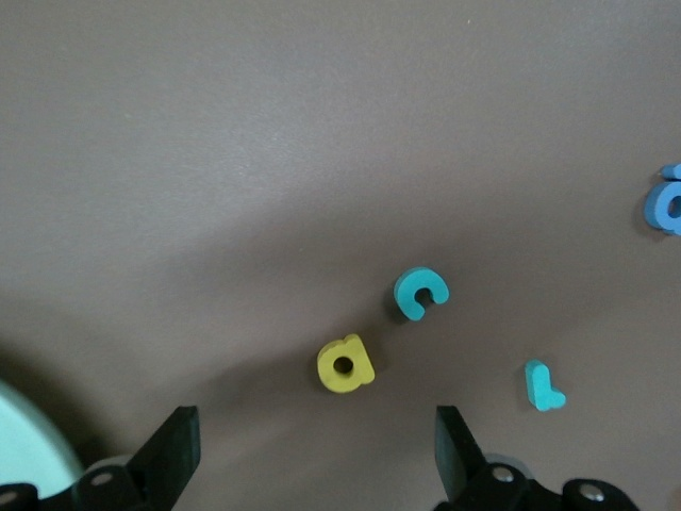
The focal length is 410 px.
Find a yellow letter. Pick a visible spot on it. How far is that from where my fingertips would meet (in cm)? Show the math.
Where the fingertips would meet: at (317, 416), depth: about 16.4 cm
Yellow letter: at (344, 364), depth: about 20.3 cm
Forward = object depth - fingertip depth = 20.3 - 16.4 = 3.9 cm
Right of the fingertips: about 1.1 cm
Down from the fingertips: about -1.1 cm
Total distance = sqrt(forward^2 + right^2 + down^2) = sqrt(3.9^2 + 1.1^2 + (-1.1)^2) = 4.2 cm
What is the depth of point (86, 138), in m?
0.18
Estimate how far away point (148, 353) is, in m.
0.19
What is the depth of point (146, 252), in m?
0.19
